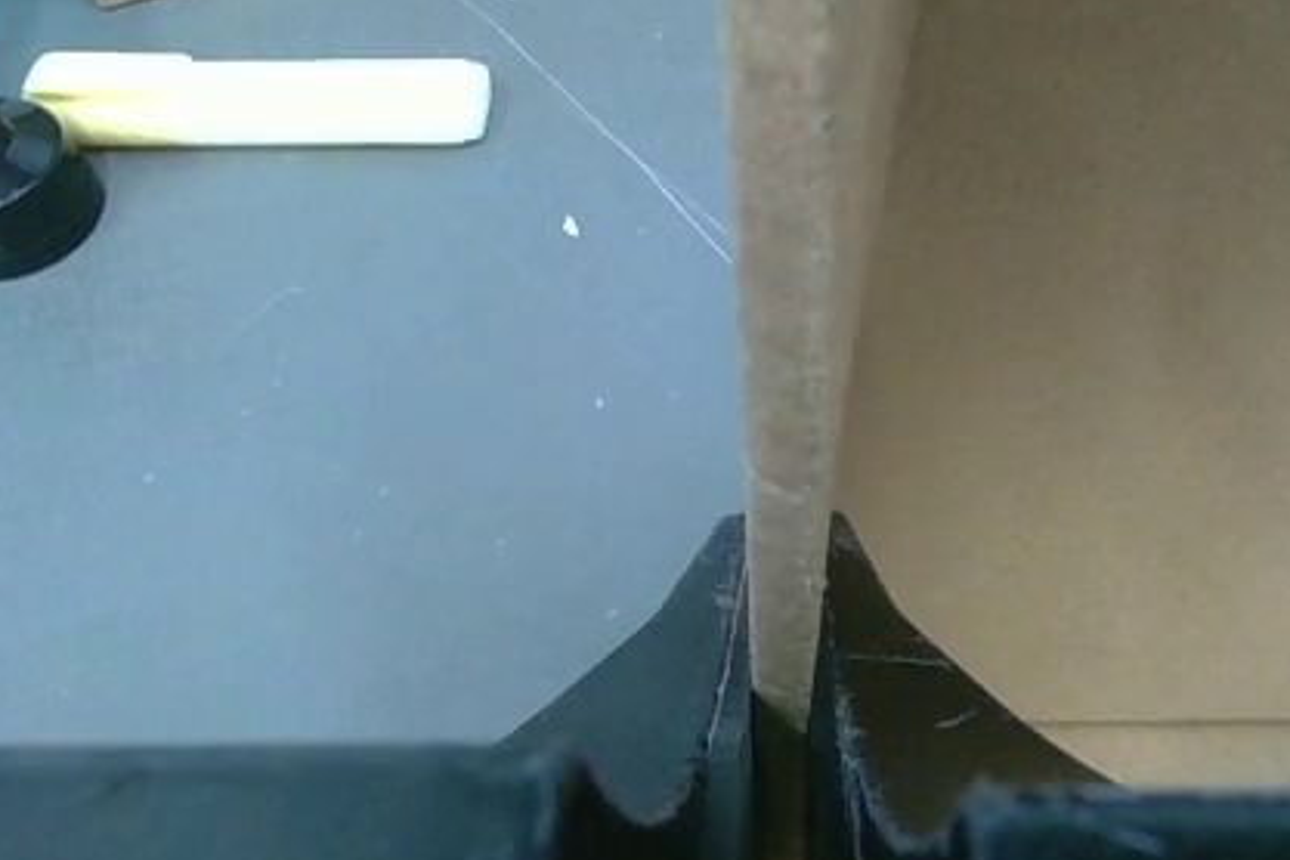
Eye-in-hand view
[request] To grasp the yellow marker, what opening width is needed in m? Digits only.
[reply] 0.021
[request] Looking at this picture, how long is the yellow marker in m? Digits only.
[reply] 0.114
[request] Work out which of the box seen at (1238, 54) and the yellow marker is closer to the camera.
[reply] box
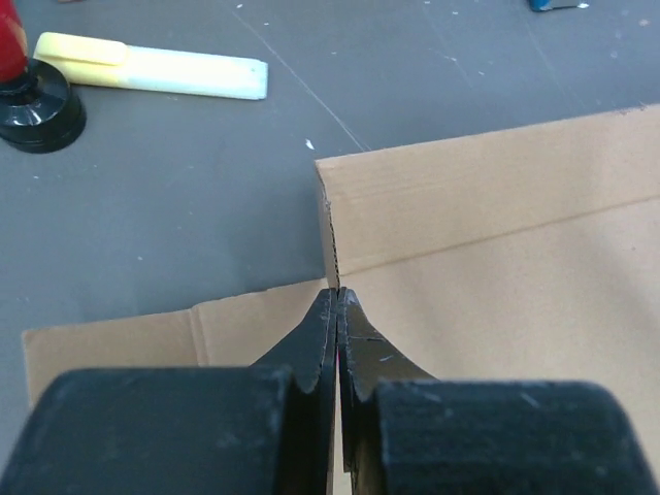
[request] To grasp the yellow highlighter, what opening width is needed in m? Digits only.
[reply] 0.022
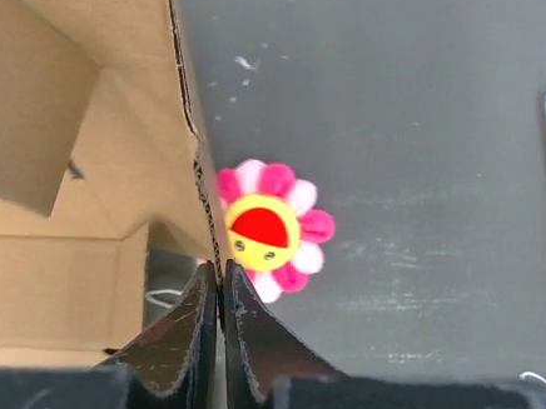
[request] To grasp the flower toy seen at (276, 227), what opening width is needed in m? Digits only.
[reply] 0.046
